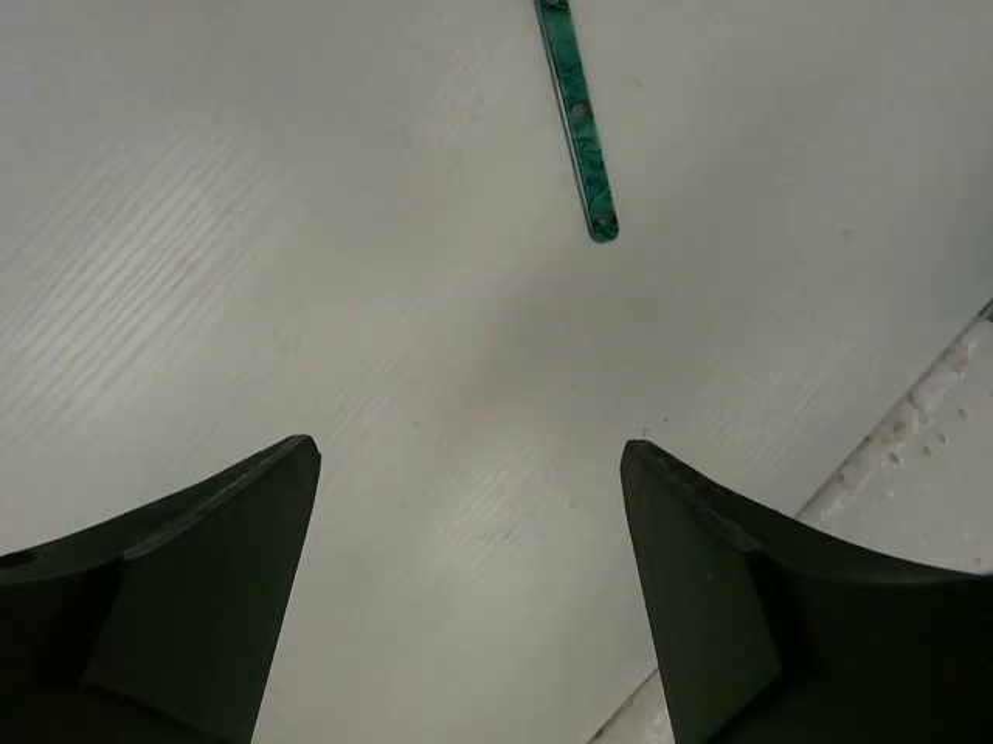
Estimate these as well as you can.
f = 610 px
Prompt: Work out how far the gripper fingertips are from the teal-handled knife located at (595,179). Give it in cm. Digits only.
Response: 16.5

